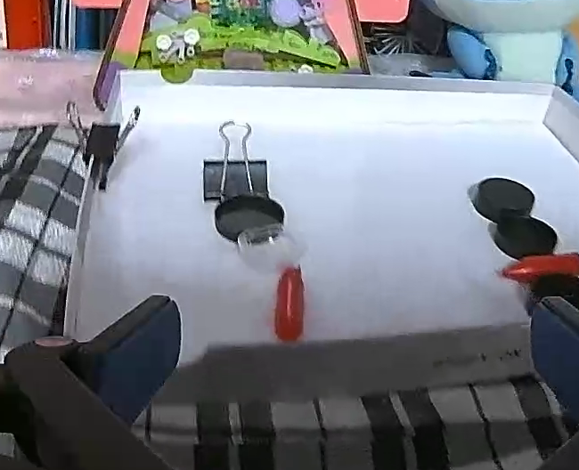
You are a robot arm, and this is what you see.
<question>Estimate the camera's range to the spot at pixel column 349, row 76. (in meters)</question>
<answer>0.404 meters.</answer>
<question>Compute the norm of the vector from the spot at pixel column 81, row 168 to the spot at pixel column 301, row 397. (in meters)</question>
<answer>0.180 meters.</answer>
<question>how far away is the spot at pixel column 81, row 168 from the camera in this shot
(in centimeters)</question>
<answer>34.0 centimeters.</answer>
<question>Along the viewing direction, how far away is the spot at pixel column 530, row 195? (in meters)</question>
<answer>0.347 meters.</answer>
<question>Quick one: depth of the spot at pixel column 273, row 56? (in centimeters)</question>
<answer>41.7 centimeters.</answer>
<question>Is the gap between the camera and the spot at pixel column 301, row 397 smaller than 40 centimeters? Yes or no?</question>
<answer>Yes.</answer>
